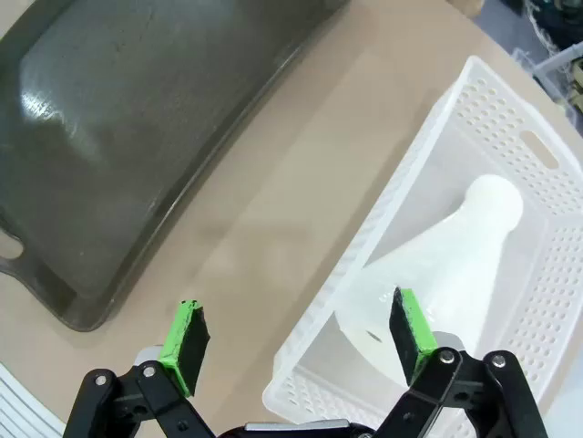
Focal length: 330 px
(1) For point (28, 350) and point (575, 212), which is farther from the camera?
Solution: point (575, 212)
(2) What depth would a depth sensor at the camera report for point (115, 213)?
Solution: approx. 23.2 centimeters
(3) What's the camera's distance to point (340, 291)?
Solution: approx. 18.3 centimeters
(4) Farther one, point (545, 48) or point (176, 358)?
Solution: point (545, 48)
(5) Quick check: how far is point (340, 291) from point (545, 48)?
Solution: approx. 186.0 centimeters
(6) Range to point (198, 252)?
Solution: approx. 24.0 centimeters
